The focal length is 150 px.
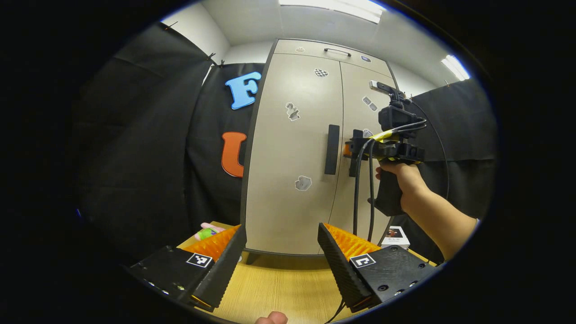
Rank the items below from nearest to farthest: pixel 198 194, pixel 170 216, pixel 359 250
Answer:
pixel 359 250 < pixel 170 216 < pixel 198 194

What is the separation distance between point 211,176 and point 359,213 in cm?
80.5

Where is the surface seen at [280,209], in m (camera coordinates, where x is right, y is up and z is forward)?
(-0.019, -0.141, 0.371)

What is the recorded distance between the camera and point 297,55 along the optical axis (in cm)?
36.6

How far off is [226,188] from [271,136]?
23.58 inches

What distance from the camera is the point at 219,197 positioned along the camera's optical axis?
80.2 centimetres

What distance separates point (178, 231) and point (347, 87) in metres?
1.19

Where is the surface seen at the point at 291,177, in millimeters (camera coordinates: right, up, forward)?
(11, -39, 370)

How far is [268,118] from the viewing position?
363 mm

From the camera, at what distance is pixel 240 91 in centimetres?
83.5

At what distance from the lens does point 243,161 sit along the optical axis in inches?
31.68

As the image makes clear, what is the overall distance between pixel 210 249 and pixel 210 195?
0.85m

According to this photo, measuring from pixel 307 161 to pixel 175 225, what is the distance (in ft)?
2.93

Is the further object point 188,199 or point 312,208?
point 188,199

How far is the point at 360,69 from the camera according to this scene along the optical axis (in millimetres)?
368

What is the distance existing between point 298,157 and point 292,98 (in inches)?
7.51

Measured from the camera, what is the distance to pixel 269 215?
371mm

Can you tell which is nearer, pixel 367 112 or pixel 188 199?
pixel 367 112

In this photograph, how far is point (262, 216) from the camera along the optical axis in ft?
1.22

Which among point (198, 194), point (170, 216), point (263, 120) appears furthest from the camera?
point (198, 194)

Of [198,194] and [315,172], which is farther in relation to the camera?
[198,194]

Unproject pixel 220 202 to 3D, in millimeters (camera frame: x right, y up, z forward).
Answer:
(-415, -270, 804)

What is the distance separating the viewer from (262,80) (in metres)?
0.36
